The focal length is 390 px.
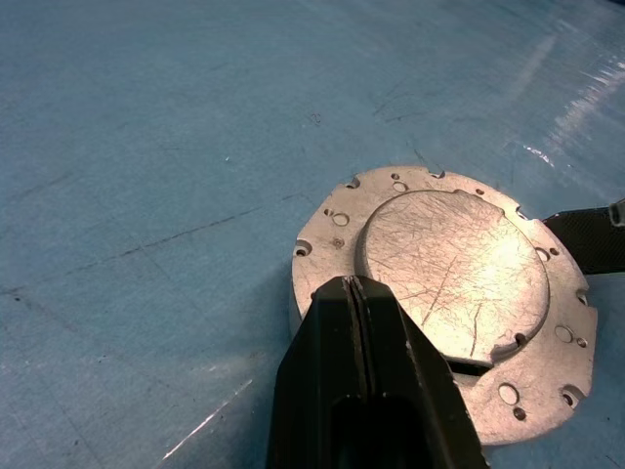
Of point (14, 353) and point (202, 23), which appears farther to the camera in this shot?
point (202, 23)

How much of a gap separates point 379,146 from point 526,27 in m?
0.306

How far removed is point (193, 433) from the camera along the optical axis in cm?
10.9

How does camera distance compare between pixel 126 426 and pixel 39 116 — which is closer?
pixel 126 426

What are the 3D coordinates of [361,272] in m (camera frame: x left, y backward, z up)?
(-0.013, -0.107, -0.010)

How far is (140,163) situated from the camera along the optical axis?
0.529ft

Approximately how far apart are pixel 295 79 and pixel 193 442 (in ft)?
0.627

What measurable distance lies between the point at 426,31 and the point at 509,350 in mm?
297

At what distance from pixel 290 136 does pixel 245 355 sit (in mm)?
113

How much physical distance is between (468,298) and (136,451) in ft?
0.323

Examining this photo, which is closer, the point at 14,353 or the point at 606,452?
the point at 14,353

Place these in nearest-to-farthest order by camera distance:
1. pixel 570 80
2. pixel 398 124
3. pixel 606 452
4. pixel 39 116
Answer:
1. pixel 606 452
2. pixel 39 116
3. pixel 398 124
4. pixel 570 80

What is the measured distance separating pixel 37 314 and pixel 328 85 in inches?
7.33

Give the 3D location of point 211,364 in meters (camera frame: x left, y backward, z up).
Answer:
(0.032, -0.121, -0.040)

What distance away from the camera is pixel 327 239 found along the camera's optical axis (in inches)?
4.51

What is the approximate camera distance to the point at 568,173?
0.794 feet

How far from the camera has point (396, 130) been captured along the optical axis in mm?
222

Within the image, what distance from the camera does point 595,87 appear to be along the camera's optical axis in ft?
1.127

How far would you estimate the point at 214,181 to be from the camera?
0.165m

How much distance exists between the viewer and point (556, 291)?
113 millimetres

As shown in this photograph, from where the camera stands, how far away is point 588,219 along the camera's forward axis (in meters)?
0.152

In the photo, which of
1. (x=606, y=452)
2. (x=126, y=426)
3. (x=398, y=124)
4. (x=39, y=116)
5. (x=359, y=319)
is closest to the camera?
(x=359, y=319)

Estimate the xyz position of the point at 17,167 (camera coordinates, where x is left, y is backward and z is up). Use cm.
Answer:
(11.4, -14.7, 2.7)
